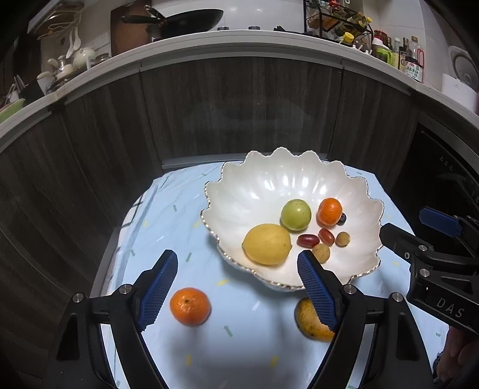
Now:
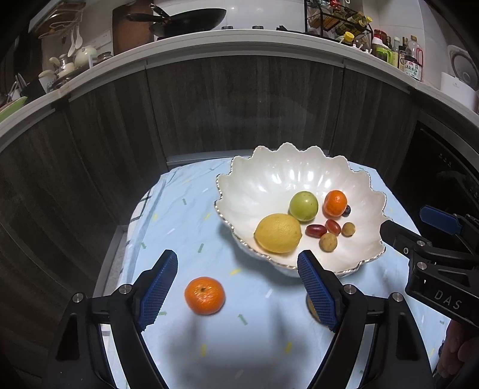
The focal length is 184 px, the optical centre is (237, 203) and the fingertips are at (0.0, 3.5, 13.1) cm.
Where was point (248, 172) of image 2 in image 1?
[239, 178]
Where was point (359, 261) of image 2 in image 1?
[351, 276]
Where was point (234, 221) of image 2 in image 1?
[222, 231]
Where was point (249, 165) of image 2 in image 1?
[241, 171]
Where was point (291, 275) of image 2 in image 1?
[277, 289]
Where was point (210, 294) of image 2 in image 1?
[193, 306]
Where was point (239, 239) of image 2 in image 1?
[223, 252]
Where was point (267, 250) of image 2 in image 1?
[255, 261]
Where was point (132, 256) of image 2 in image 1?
[122, 263]
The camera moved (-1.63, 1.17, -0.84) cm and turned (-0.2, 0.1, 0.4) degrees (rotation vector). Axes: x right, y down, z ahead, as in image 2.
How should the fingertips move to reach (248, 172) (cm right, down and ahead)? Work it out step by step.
In image 1: (239, 178)
Lens distortion: small
Corrected for the turn = (239, 178) rotated by (0.2, -0.1, -0.4) degrees = (239, 177)
Disparity in x = 239 - 248 = -9 px, too small to triangulate
Estimated depth ~ 33.3 cm
Right of the camera = (x - centre x) * depth / focal length = (248 - 237) * 33.3 / 184 = 2.0 cm
Down from the camera = (y - centre y) * depth / focal length = (172 - 203) * 33.3 / 184 = -5.6 cm
From the fingertips = (right, down, depth) - fingertips = (2.0, -5.6, 33.3) - (0.0, 3.5, 13.1) = (2.0, -9.1, 20.2) cm
Between the fingers? no
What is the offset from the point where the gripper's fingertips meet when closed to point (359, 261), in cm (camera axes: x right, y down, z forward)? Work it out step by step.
In image 1: (351, 276)
Lens distortion: too large to triangulate
Estimated depth ~ 17.3 cm
Right of the camera ~ 14.3 cm
Down from the camera ~ 6.9 cm
From the fingertips = (right, down, depth) - fingertips = (14.3, 6.9, 17.3) - (0.0, 3.5, 13.1) = (14.3, 3.4, 4.2) cm
Between the fingers? no
